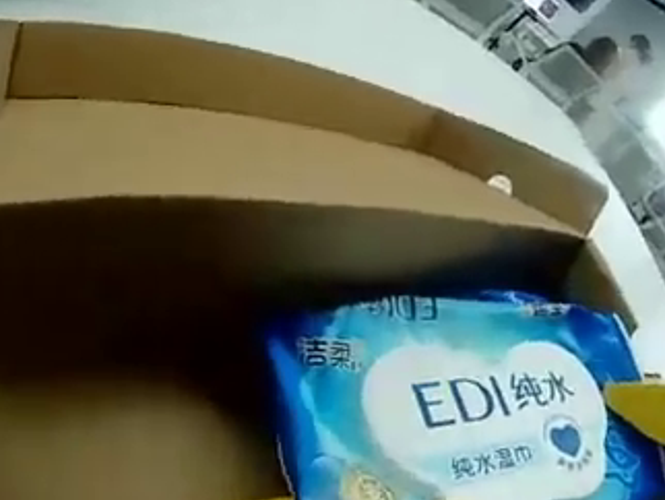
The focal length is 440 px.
Checking the surface at <149, 383> against the open brown cardboard box near <203, 168>, the one with less depth is the open brown cardboard box near <203, 168>.
Checking the blue wipes pack near <482, 405> against the surface at <616, 240>, the one with less depth is the blue wipes pack near <482, 405>.
Checking the surface at <385, 7> against the surface at <657, 191>, the one with less depth is the surface at <385, 7>.
Checking the surface at <219, 478> against the surface at <612, 71>, the one with less depth is the surface at <219, 478>.
